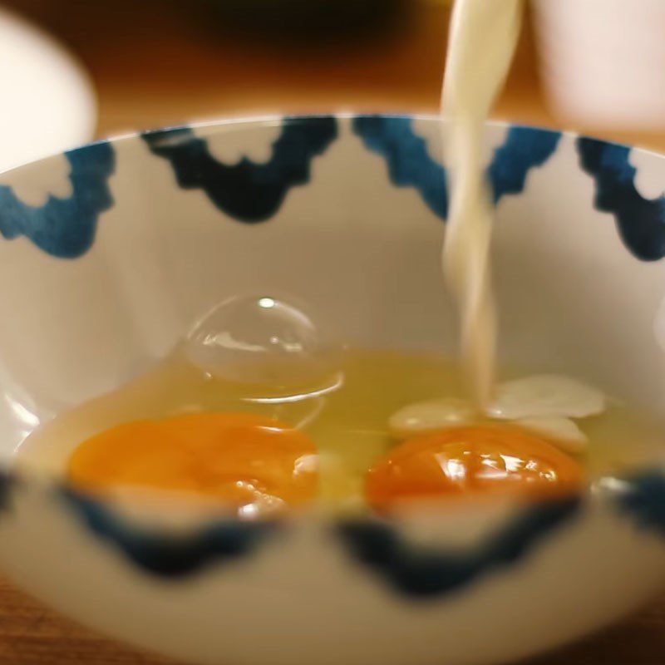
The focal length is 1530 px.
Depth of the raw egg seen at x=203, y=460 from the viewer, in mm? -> 252 millimeters.
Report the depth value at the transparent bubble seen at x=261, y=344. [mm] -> 298 millimeters.
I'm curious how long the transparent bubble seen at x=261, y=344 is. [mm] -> 29 millimeters.
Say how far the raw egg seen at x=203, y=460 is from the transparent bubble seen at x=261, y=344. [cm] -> 5.0 centimeters.
